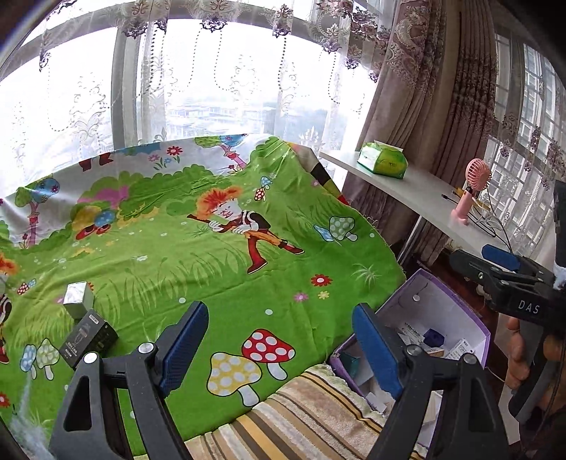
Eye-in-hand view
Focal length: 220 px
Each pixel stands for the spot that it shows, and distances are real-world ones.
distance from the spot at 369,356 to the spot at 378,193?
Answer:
114 centimeters
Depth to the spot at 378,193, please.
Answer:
106 centimeters
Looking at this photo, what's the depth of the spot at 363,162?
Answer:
60 centimeters
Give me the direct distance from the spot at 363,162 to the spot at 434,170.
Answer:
92 centimeters
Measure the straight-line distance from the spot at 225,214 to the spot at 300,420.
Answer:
41 centimeters
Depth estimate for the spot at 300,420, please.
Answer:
14 centimeters
